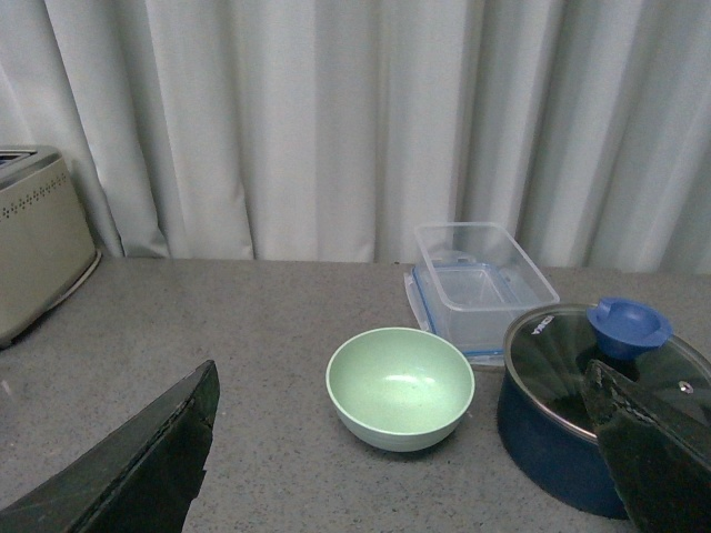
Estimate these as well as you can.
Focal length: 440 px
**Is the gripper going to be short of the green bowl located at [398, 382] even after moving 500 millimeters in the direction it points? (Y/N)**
N

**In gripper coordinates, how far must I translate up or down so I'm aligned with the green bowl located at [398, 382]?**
Down by 258 millimeters

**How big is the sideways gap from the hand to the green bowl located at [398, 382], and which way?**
Right by 34 millimeters

